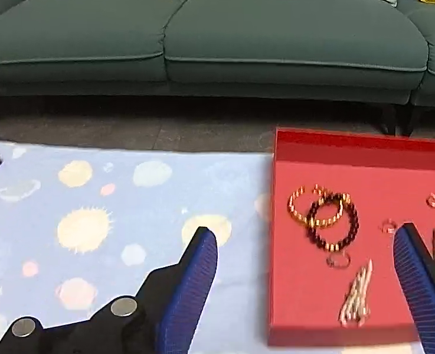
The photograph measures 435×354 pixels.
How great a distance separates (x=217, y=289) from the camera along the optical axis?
0.32 m

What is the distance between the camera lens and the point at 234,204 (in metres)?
0.40

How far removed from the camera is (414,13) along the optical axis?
0.94 meters

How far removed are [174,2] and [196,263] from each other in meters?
1.04

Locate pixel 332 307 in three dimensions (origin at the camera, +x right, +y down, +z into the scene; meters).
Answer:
(0.096, 0.117, 0.299)

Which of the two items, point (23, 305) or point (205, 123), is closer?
point (23, 305)

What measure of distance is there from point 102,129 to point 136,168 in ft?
2.67

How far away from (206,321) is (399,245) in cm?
22.9

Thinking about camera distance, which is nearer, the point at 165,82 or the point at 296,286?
the point at 296,286

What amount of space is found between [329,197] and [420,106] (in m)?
0.81

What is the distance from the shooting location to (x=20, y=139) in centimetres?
116.4

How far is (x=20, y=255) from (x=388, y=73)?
0.90 meters

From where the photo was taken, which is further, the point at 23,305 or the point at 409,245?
the point at 23,305

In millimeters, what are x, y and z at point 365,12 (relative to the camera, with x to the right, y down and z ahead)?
(407, -470, 906)

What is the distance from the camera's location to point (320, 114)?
120.0cm

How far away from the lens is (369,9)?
3.023 feet

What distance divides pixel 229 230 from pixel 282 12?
0.74 metres

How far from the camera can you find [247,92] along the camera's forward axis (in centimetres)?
95.2

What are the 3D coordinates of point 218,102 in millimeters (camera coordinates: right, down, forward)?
(1, -263, 1280)

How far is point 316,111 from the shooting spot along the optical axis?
1.21 metres

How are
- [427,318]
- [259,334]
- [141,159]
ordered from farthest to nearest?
1. [141,159]
2. [259,334]
3. [427,318]

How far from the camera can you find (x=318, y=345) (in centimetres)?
26.4

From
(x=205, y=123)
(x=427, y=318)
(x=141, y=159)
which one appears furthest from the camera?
(x=205, y=123)
